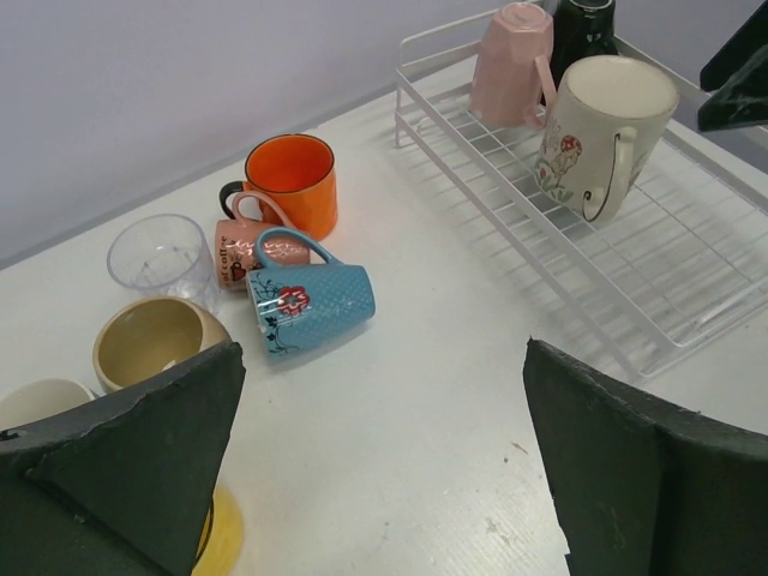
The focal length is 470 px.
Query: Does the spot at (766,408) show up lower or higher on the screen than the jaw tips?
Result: lower
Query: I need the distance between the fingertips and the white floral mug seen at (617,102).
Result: approximately 14.9 inches
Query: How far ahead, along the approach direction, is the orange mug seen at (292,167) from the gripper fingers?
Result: approximately 13.8 inches
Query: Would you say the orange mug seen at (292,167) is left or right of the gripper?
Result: left
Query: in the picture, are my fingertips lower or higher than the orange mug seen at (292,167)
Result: lower
